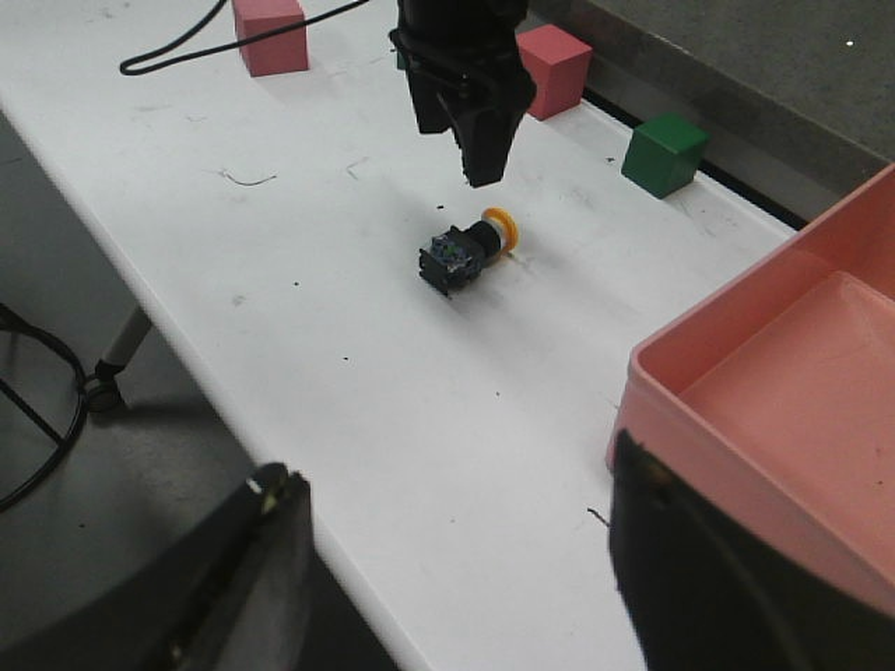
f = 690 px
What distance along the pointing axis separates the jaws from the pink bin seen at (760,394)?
About 0.33 m.
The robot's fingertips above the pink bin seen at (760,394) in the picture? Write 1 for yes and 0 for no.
0.
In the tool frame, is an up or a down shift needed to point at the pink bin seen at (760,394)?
Down.
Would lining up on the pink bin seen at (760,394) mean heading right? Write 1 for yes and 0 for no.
1
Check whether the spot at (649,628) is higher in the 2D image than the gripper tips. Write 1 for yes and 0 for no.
0.
